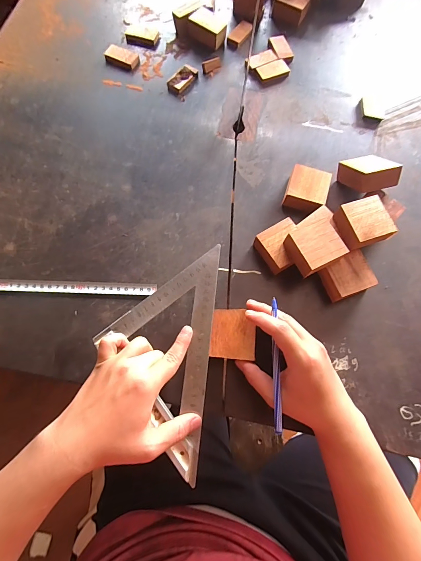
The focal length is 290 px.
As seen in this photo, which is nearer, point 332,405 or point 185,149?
point 332,405

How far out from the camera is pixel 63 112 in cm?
47.3

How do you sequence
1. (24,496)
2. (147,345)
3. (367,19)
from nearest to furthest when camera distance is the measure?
(24,496) → (147,345) → (367,19)

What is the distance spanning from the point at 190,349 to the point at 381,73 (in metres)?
0.591

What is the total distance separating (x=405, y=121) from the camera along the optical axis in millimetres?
493

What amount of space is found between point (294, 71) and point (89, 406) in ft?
1.997

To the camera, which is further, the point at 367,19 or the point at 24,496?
the point at 367,19

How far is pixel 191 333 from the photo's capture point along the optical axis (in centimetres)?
33.9

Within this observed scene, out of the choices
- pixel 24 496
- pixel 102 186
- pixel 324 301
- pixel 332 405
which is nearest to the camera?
pixel 24 496

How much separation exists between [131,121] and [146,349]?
0.369 metres

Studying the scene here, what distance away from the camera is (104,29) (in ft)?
1.728

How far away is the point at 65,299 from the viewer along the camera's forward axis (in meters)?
0.378

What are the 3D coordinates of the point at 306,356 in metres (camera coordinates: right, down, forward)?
(0.097, 0.077, 0.292)

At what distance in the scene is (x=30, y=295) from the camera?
0.380m

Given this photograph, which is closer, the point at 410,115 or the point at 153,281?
the point at 153,281

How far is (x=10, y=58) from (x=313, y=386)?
2.282 feet

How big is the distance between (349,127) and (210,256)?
0.339 m

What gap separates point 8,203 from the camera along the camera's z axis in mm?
417

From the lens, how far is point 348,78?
0.516m

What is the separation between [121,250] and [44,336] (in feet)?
0.476

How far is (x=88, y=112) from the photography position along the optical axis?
0.474 meters

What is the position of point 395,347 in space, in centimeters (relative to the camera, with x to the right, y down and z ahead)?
(23.8, 8.6, 37.3)

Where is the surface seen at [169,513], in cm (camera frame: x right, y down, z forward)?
(-5.4, 31.0, 38.7)
